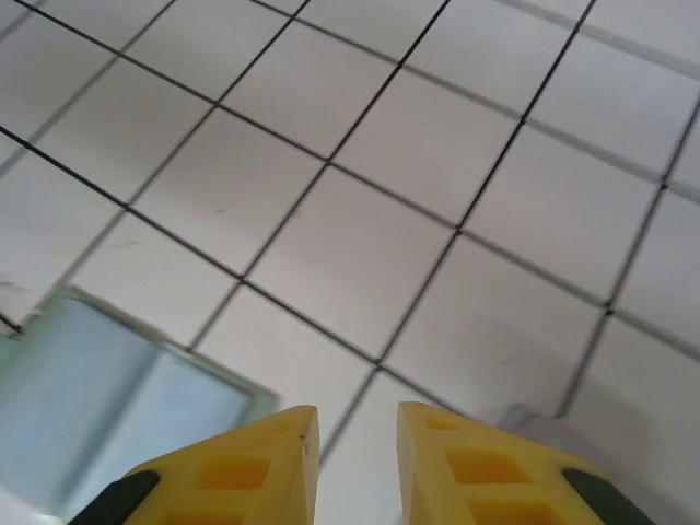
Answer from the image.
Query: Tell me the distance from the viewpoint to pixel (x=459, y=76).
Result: 0.317 m
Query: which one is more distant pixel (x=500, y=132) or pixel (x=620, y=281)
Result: pixel (x=500, y=132)
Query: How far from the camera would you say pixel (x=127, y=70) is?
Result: 0.334 m
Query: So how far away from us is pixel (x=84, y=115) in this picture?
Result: 0.321 m
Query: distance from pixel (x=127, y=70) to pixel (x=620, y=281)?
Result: 0.382 m
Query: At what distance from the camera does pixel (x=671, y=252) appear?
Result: 0.265 m
